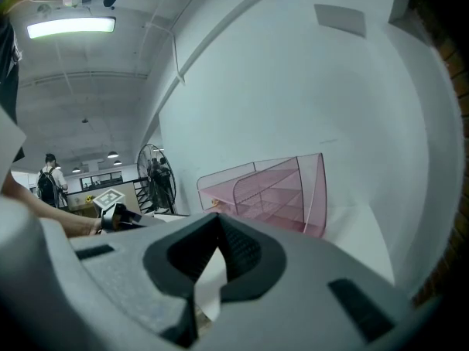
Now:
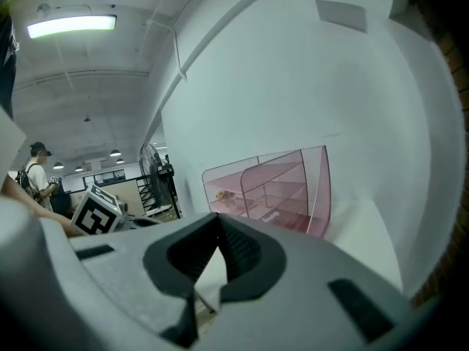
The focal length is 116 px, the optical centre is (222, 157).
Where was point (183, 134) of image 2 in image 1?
[181, 138]
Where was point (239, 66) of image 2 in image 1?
[236, 71]
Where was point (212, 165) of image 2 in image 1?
[209, 170]
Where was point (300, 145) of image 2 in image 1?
[296, 153]
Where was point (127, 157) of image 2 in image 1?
[124, 159]
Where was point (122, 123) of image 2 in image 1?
[120, 125]
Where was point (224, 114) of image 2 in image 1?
[221, 118]
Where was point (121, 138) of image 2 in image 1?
[118, 139]
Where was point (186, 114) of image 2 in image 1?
[184, 118]
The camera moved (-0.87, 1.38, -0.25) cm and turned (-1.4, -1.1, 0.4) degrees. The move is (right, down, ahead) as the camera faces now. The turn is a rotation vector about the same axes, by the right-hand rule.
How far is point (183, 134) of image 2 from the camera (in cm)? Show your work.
In image 1: (181, 138)
Lens distortion: small
Corrected for the turn = (181, 138) rotated by (1.4, 1.1, -0.4) degrees = (183, 135)
Disparity in y = 135 - 134 = 1 px, too small to triangulate
Estimated depth ≈ 133.9 cm
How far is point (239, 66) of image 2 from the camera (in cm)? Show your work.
In image 1: (236, 71)
Lens distortion: too large to triangulate
Estimated depth ≈ 65.1 cm
